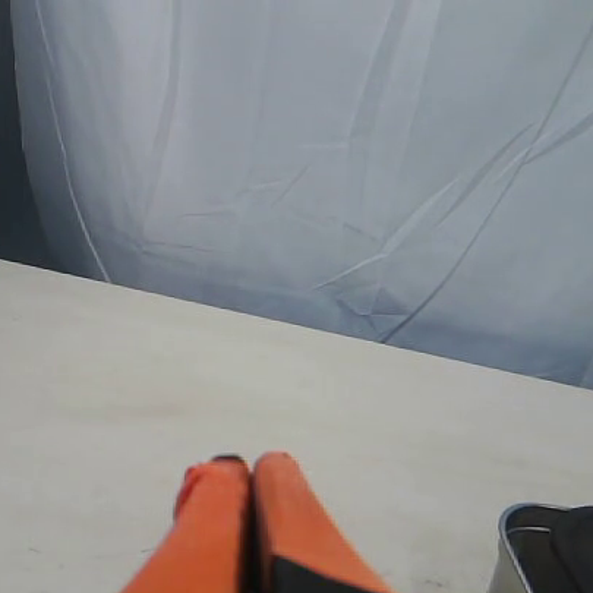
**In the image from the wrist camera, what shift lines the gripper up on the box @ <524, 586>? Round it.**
Right 5in and down 7in

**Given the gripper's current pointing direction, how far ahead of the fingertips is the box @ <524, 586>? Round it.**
7in

